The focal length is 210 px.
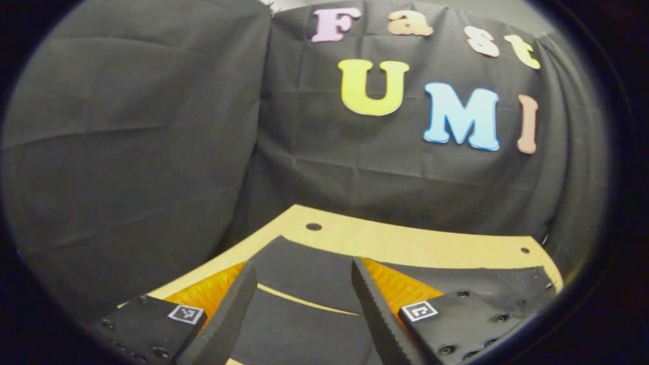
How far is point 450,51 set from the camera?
63.7 centimetres

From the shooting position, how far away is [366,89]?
891 millimetres

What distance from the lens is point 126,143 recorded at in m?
0.524

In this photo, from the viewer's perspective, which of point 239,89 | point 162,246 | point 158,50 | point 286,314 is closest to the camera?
point 286,314

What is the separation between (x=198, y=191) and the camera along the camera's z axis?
3.219 ft

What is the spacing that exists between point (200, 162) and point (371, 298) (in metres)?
1.118

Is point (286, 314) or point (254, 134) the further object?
point (254, 134)

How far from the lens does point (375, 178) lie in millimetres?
981

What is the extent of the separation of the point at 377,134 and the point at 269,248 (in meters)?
0.726

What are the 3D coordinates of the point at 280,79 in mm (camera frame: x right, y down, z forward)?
(-254, -719, 1087)

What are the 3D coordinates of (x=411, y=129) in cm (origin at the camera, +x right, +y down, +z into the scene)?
(40.3, -26.4, 84.8)

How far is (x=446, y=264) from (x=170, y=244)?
1274 mm

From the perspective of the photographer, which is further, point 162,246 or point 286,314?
point 162,246

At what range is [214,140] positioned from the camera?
998 millimetres

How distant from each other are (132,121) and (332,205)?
109.2cm

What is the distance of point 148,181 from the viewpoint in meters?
0.671

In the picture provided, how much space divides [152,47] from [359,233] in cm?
125.1

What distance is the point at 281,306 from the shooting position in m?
0.365

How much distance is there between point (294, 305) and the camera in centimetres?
37.2

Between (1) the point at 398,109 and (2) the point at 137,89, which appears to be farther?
(1) the point at 398,109

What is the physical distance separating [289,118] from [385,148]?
581 millimetres

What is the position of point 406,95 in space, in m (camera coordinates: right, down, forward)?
(0.392, -0.446, 0.816)

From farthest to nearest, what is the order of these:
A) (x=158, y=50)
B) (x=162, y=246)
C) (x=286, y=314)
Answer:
(x=162, y=246)
(x=158, y=50)
(x=286, y=314)
